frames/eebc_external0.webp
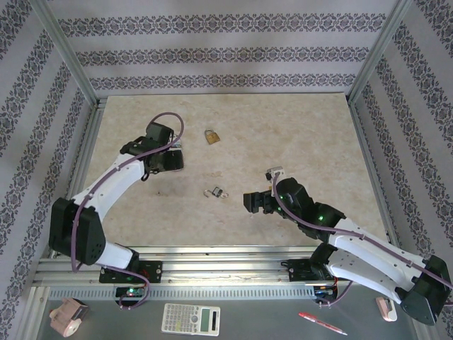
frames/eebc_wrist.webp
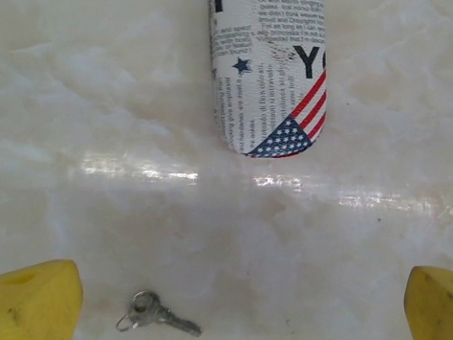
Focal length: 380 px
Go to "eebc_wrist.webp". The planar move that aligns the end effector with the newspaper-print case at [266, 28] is 1.1cm to the right and 4.3cm up.
